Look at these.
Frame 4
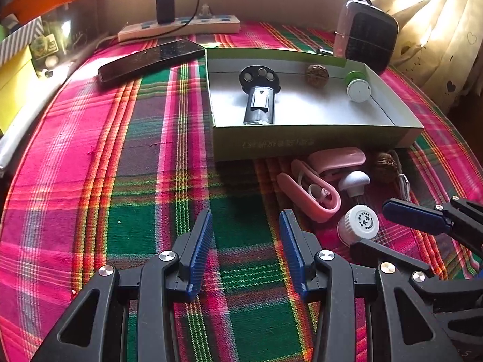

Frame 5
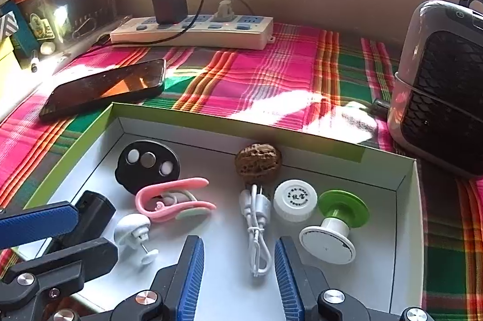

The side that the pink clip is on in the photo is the left.
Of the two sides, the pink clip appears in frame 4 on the right.
